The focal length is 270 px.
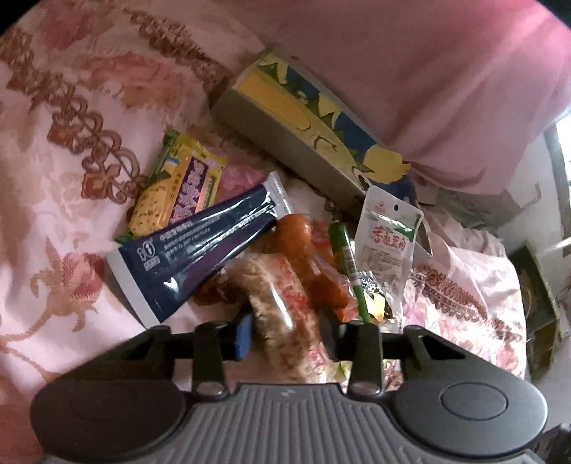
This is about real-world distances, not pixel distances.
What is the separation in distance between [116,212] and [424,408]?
0.573ft

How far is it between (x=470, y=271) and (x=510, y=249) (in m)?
0.715

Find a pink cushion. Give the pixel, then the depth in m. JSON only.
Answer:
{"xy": [410, 70], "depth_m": 0.448}

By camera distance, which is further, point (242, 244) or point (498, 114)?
point (498, 114)

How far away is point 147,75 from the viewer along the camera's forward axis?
0.192 metres

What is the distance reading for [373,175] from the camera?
1.480 feet

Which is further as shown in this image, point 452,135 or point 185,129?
point 452,135

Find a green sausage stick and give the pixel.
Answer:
(348,263)

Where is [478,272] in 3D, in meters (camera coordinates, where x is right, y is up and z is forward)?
(0.439, -0.057, 0.499)

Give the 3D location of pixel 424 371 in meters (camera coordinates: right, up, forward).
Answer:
(0.040, -0.036, 0.064)

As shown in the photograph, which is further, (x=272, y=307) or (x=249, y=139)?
(x=249, y=139)

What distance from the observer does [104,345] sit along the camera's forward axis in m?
0.092

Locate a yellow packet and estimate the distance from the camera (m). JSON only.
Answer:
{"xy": [178, 186], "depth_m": 0.169}

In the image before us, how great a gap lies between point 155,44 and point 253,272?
0.283m

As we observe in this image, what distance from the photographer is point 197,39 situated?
9.20 inches

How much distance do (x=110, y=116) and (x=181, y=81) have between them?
0.099 metres

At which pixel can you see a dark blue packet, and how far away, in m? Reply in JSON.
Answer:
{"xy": [199, 250], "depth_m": 0.153}

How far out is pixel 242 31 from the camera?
330mm

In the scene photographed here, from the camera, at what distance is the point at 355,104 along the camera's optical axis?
1.657 feet

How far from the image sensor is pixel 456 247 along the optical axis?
1.783ft

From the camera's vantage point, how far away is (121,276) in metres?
0.115

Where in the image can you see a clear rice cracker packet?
(282, 296)

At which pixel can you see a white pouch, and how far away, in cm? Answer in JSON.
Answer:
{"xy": [387, 239], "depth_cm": 29.4}
